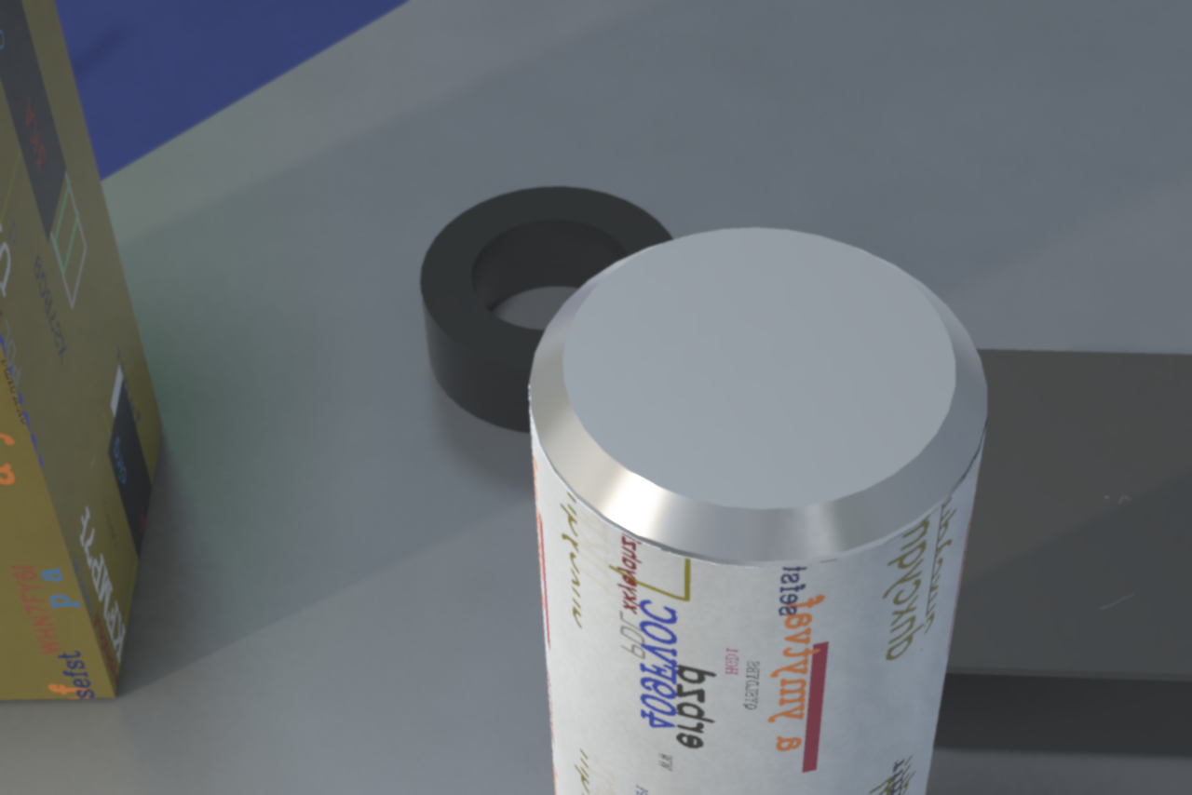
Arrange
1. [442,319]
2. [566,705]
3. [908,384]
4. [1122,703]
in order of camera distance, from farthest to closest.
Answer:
[442,319]
[1122,703]
[566,705]
[908,384]

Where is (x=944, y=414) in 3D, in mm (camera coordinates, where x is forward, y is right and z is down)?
(236, 39, 2)

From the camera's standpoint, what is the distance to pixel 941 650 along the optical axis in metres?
0.262

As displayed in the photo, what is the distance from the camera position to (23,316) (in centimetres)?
32.3

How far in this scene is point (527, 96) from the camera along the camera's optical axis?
48.9cm

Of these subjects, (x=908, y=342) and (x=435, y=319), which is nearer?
(x=908, y=342)

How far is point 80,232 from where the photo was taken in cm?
35.8

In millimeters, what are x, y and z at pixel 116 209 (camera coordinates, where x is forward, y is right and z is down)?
(465, -105, -41)

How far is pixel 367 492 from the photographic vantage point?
1.337ft

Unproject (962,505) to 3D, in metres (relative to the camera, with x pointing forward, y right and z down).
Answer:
(0.241, 0.042, 0.012)

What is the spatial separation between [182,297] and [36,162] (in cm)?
11.5

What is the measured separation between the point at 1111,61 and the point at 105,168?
48.54 inches

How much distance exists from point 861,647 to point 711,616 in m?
0.020

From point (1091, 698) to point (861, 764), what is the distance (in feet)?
0.335

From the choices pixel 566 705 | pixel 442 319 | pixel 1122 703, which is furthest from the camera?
pixel 442 319

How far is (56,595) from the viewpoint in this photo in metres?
0.353

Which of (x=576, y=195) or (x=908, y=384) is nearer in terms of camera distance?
(x=908, y=384)

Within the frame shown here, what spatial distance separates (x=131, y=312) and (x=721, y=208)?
0.134 metres

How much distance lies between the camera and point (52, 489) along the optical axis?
0.337 m

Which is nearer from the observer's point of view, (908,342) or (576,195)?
(908,342)

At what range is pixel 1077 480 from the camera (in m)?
0.375

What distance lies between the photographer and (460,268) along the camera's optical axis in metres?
0.422

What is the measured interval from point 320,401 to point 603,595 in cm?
19.1
